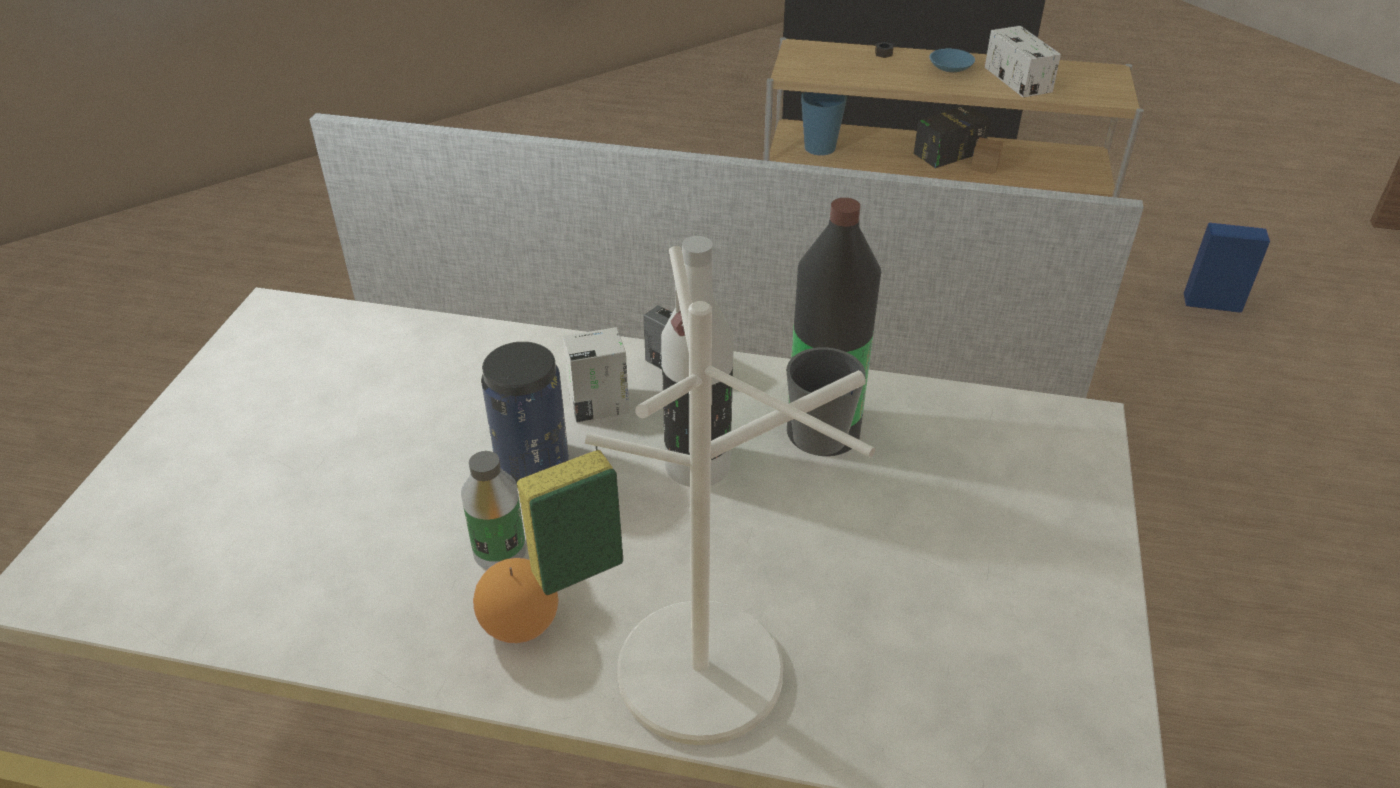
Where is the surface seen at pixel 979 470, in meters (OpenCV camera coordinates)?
(0.321, 0.088, 1.273)

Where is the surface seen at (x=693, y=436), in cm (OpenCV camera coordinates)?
(-0.5, 3.3, 85.2)

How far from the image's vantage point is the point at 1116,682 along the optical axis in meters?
1.057

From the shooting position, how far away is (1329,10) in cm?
413.9

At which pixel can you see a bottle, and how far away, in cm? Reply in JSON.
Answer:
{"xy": [492, 511], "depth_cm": 110.2}

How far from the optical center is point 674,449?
1227 millimetres

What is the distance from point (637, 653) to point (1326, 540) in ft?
6.274

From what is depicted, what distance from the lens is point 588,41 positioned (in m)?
3.984

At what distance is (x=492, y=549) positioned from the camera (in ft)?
3.733

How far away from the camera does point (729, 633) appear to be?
1083 mm

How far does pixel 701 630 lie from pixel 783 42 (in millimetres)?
1491

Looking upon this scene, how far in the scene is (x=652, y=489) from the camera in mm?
1250

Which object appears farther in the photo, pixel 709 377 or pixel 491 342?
pixel 491 342

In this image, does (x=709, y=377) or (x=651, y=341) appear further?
(x=651, y=341)

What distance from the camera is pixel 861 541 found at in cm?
119.1

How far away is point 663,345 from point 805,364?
22.2 centimetres

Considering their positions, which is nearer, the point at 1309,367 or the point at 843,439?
the point at 843,439

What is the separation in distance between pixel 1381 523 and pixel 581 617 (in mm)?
2055

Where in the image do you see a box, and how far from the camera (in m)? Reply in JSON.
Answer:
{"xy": [596, 374], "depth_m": 1.293}
